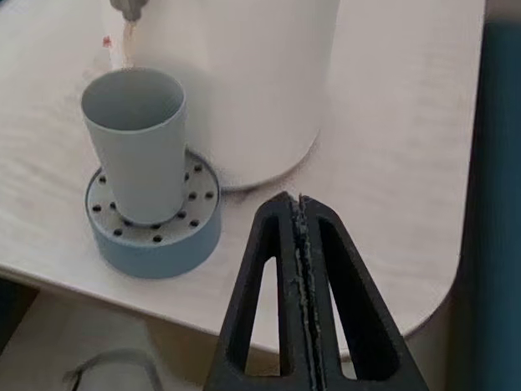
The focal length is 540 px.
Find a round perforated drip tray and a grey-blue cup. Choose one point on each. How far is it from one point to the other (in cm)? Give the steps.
Round perforated drip tray: at (155, 222), depth ≈ 46.1 cm
Grey-blue cup: at (136, 153), depth ≈ 38.9 cm
Gap in the image plane ≈ 4.8 cm
Depth gap = 46.1 - 38.9 = 7.2 cm
Distance = √(gap in the image plane² + depth gap²) = √(4.8² + 7.2²) = 8.7 cm
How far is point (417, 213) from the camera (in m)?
0.541
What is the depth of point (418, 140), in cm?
60.8
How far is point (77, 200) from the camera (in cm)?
54.5
